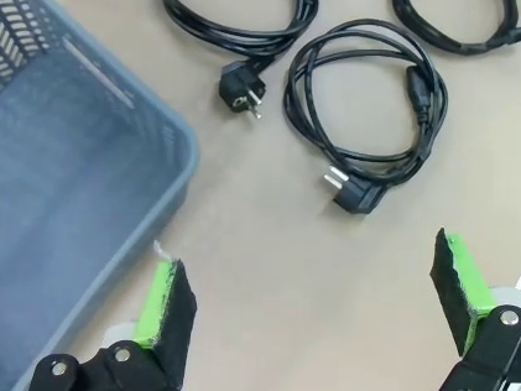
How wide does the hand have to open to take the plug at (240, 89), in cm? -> Looks like 4.0 centimeters.
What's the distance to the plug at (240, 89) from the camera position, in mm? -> Estimated at 373 millimeters.
